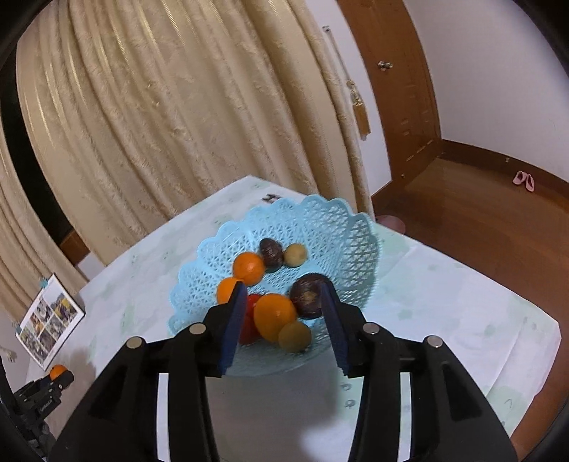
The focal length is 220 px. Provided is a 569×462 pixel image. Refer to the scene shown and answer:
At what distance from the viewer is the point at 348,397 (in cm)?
12.1

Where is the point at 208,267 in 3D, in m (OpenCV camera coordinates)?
(-0.092, 0.042, 0.257)

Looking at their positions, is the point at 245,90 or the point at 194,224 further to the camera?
the point at 245,90

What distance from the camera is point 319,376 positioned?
14.4 cm

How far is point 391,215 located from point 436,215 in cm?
33.1

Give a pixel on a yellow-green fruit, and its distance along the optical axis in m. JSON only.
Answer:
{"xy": [294, 336], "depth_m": 0.142}

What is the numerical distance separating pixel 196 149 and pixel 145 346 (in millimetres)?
681

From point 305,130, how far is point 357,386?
875 millimetres

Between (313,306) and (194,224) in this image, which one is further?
(194,224)

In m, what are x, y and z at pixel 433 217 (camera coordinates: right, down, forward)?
(1.005, -0.107, 1.200)

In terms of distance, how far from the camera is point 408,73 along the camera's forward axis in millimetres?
1128

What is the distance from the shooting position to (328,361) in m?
0.151

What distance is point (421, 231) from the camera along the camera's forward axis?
115.5cm

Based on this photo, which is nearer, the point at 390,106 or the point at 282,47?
the point at 282,47

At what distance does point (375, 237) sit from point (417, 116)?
180.9cm

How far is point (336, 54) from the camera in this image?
32.76 inches

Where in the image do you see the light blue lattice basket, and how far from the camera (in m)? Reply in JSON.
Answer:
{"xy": [210, 256], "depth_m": 0.264}

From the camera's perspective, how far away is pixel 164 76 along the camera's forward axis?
1.603 feet

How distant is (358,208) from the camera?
1.068 metres
